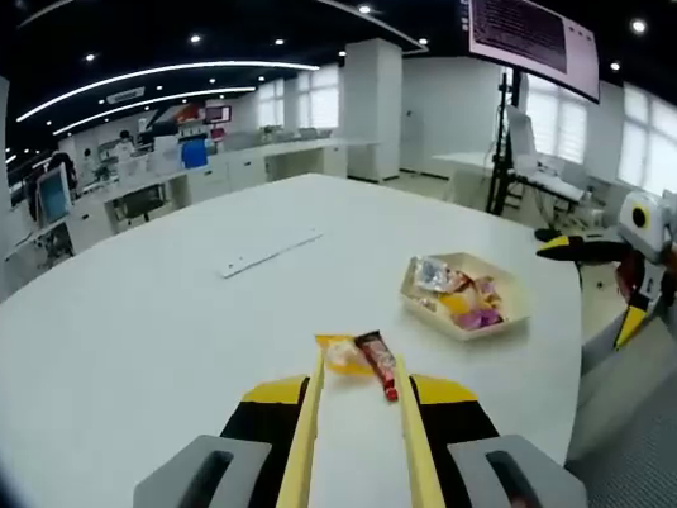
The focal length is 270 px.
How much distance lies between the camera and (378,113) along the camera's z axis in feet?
12.982

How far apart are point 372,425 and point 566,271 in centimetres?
55.4

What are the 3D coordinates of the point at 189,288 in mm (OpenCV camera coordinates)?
(-279, 61, 441)

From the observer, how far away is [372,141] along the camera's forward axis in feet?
13.438

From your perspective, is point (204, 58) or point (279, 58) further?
point (279, 58)

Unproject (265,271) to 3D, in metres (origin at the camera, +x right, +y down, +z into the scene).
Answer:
(-0.138, 0.032, 0.490)

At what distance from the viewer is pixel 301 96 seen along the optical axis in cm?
563.8

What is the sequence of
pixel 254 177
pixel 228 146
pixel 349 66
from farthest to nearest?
pixel 349 66, pixel 228 146, pixel 254 177

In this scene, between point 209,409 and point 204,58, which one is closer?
point 209,409

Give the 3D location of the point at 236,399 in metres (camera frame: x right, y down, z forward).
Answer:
(-0.116, 0.158, 0.248)

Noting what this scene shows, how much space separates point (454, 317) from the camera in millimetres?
337

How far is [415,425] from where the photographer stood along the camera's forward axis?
6.6 cm

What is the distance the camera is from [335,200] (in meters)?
0.875

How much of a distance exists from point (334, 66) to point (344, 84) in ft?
3.812

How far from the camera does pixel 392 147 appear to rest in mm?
4437

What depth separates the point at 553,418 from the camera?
0.181 m

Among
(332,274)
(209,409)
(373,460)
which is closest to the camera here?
(373,460)

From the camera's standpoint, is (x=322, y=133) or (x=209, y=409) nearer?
(x=209, y=409)

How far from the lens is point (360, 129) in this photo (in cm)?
431.4

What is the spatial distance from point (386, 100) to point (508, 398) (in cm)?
468.7

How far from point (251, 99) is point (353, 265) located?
7433mm

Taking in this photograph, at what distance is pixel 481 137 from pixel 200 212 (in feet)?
14.739

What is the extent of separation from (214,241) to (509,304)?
0.649 meters
